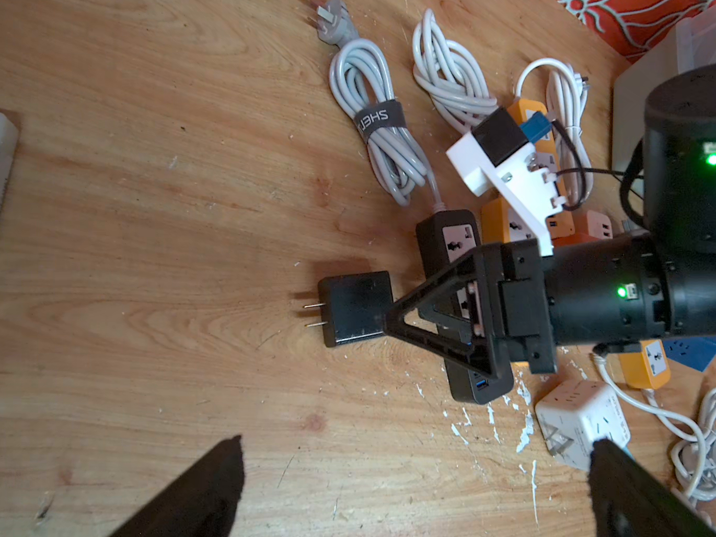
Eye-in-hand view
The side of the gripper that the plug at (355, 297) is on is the left.
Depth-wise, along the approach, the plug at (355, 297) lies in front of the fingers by 16 cm.
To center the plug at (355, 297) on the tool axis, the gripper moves 4 cm left and 5 cm down.
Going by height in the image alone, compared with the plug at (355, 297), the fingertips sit lower.
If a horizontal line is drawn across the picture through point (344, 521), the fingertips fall above it.
